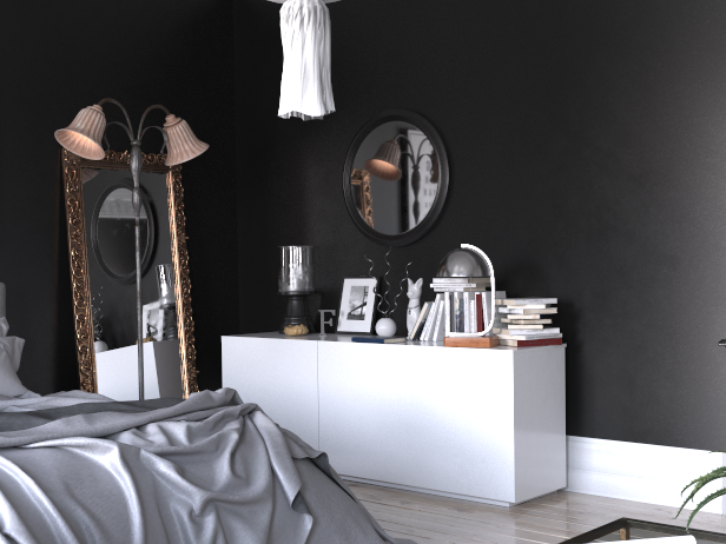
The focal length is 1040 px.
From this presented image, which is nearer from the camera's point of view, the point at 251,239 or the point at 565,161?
the point at 565,161

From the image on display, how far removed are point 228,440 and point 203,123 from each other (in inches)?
154

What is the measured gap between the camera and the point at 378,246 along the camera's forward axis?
7181mm

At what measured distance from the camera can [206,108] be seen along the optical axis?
7896mm

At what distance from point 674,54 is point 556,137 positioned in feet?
2.72

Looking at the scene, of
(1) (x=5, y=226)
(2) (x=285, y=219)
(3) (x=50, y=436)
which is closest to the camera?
(3) (x=50, y=436)

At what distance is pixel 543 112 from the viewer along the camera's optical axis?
249 inches

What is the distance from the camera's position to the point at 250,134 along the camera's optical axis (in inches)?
315

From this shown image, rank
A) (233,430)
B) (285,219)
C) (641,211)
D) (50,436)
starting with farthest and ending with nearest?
(285,219)
(641,211)
(233,430)
(50,436)

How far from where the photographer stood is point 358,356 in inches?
254

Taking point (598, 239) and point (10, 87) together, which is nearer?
point (598, 239)

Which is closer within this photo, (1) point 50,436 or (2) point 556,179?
(1) point 50,436

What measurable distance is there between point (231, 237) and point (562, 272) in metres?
2.88

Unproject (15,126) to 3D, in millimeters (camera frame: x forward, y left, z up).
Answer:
(6686, 2228, 934)

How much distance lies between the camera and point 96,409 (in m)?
4.74

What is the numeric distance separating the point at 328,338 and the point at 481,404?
1.39 meters

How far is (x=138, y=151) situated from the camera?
6.56 m

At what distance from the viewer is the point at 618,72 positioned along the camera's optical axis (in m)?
5.99

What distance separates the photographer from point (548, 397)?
5.99m

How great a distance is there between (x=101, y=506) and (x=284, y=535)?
2.85ft

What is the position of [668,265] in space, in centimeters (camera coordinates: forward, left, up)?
(581, -169, 3)

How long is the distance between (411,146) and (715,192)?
208 centimetres

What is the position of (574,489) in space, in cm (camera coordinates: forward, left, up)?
(616, -125, -128)
